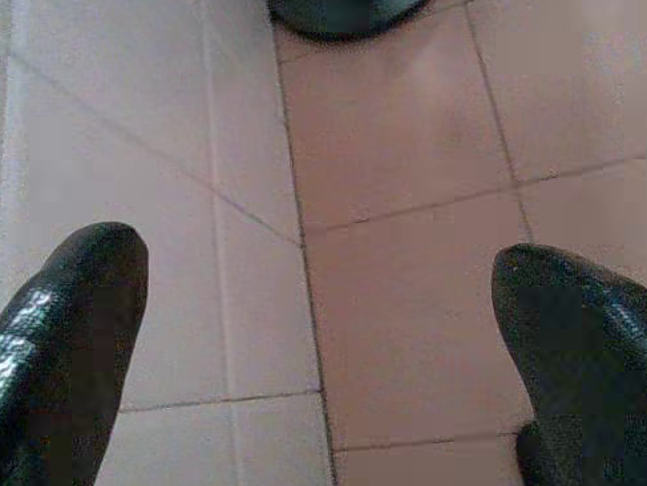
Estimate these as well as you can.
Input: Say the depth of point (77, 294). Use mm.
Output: 70
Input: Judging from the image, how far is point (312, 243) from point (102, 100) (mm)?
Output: 449
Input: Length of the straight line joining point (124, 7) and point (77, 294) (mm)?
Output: 384
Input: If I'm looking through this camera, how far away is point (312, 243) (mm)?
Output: 759
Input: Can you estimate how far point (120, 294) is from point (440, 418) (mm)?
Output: 636
